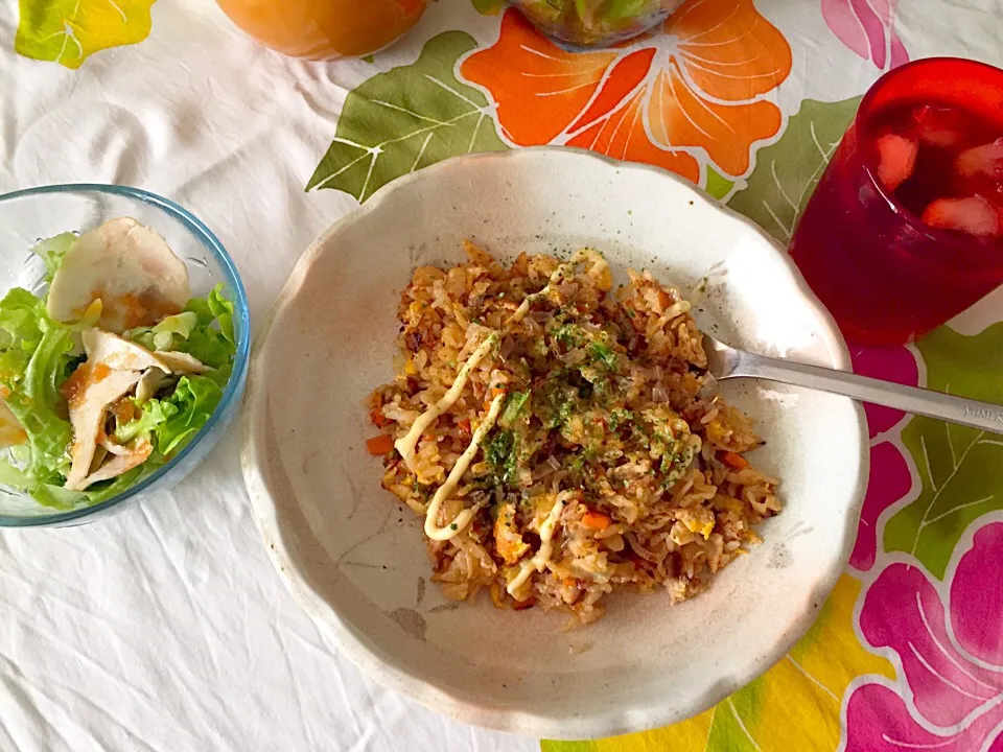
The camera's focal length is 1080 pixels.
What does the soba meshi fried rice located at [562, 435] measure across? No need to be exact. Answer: 150 mm
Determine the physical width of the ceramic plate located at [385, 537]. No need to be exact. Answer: Looks like 221 mm.
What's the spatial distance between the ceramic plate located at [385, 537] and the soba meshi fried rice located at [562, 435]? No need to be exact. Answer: About 74 mm apart.
